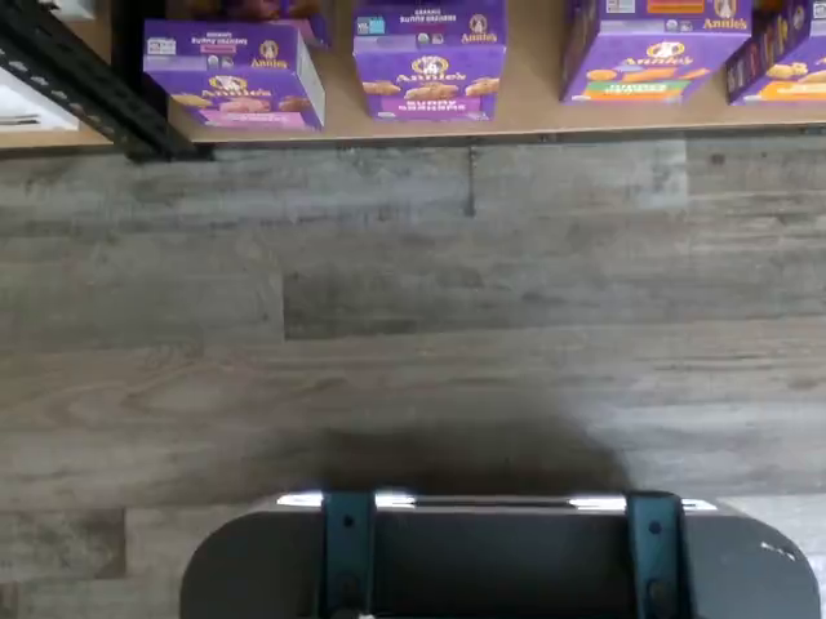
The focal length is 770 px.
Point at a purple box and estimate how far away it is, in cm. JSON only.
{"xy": [241, 76], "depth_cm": 71.7}
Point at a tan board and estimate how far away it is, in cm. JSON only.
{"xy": [532, 108], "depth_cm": 89.7}
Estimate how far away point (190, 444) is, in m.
0.95
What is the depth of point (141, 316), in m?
0.97
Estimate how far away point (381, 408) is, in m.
0.95
